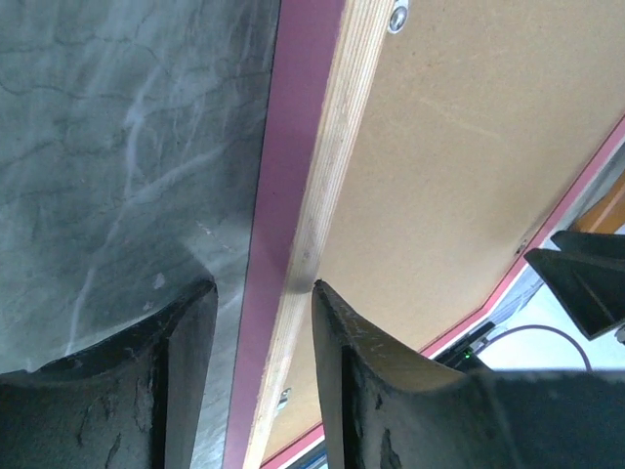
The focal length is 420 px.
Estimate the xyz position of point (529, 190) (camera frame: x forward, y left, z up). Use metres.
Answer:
(0.302, -0.149, 0.031)

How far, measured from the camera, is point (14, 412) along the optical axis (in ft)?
0.126

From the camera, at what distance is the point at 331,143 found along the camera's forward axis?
0.367ft

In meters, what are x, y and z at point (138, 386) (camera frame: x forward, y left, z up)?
(0.065, 0.028, -0.024)

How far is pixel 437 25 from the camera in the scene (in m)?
0.130

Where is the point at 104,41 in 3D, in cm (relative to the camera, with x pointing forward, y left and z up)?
(7.7, 4.0, 3.7)

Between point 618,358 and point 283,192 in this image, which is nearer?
point 283,192

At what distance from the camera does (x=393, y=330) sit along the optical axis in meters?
0.311

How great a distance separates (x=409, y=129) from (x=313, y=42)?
70 mm

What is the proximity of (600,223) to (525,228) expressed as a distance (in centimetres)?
26.5

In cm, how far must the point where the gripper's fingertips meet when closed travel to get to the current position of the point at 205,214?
3.7

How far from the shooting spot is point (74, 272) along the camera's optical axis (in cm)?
10.5

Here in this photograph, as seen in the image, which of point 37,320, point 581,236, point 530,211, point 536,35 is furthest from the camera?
point 581,236

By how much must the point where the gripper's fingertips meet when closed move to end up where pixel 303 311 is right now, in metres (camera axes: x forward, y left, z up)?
(0.015, -0.015, -0.011)

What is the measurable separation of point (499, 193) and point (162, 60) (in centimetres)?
23.1

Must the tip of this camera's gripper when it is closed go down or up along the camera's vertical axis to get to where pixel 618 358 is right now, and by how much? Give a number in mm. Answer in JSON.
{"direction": "down", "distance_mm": 184}

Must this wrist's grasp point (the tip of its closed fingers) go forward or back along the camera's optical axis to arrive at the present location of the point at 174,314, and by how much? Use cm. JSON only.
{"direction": "back", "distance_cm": 4.5}

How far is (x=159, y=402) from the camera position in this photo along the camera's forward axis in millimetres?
77

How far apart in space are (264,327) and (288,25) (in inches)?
4.29

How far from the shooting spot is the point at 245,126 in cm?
11.3

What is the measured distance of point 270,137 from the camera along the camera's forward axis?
11.8 cm

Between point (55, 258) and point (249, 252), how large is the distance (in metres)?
0.066

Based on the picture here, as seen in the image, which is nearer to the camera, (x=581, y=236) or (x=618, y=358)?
(x=581, y=236)

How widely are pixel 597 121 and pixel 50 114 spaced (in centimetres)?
33.2

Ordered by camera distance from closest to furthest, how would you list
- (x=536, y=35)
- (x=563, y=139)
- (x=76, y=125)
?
(x=76, y=125)
(x=536, y=35)
(x=563, y=139)

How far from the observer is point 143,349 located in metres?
0.080

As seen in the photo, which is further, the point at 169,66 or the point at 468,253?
the point at 468,253
